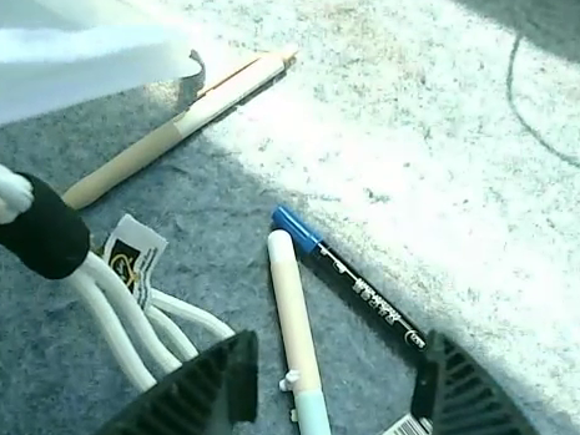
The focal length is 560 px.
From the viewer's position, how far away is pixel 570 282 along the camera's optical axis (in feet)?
0.833

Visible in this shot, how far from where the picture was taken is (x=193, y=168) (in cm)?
26.8

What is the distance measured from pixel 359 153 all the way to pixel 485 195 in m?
0.063

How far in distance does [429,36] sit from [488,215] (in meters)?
0.107

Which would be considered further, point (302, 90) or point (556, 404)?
point (302, 90)

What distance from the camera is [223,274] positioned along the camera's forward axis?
0.247m

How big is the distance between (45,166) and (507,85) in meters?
0.234

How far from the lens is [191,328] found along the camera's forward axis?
236 mm

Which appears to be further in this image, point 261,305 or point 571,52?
point 571,52

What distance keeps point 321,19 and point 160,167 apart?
0.122 meters

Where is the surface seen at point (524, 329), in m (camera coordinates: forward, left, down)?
(0.243, -0.103, 0.049)

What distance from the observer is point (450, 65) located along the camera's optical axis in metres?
0.301

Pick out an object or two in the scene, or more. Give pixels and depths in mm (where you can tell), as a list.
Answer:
- wooden pencil [177,124]: 268 mm
- black toggle [34,227]
- blue cap [296,228]: 249 mm

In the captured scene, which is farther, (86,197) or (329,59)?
(329,59)

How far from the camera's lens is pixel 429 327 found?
9.51 inches

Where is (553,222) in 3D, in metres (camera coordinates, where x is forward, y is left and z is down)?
(0.266, -0.125, 0.002)

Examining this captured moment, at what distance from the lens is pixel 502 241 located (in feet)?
0.853

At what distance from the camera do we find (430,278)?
251 mm
